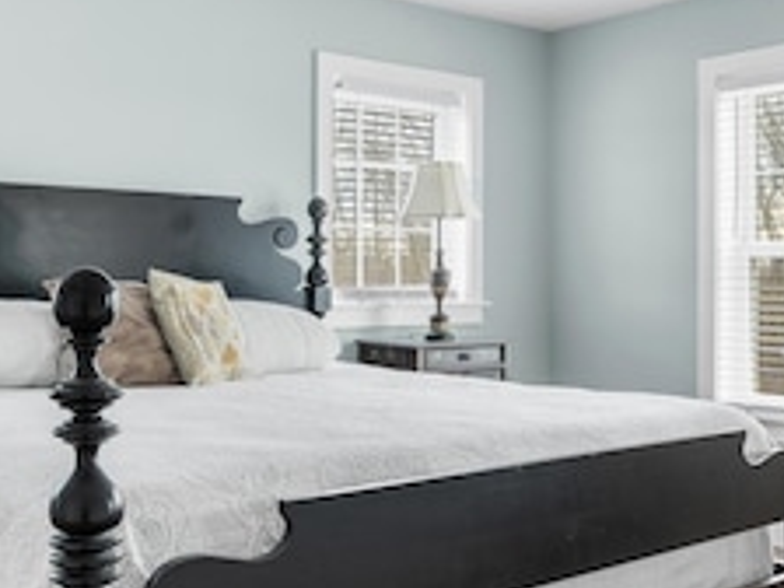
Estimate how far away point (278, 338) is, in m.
3.795
